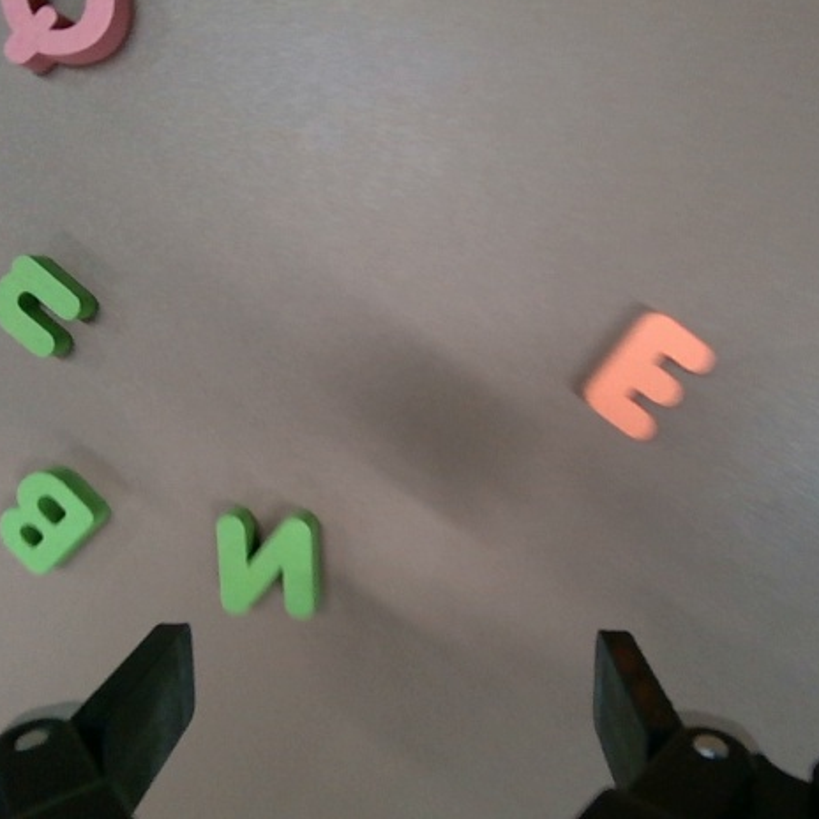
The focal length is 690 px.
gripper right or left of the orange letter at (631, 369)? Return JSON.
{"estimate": "left"}

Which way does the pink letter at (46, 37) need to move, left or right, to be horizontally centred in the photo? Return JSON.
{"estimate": "right"}

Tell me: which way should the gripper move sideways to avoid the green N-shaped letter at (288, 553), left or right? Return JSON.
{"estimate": "right"}

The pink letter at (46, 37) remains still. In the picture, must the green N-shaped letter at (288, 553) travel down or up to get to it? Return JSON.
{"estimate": "up"}

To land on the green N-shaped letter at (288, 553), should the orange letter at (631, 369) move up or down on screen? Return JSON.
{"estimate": "down"}

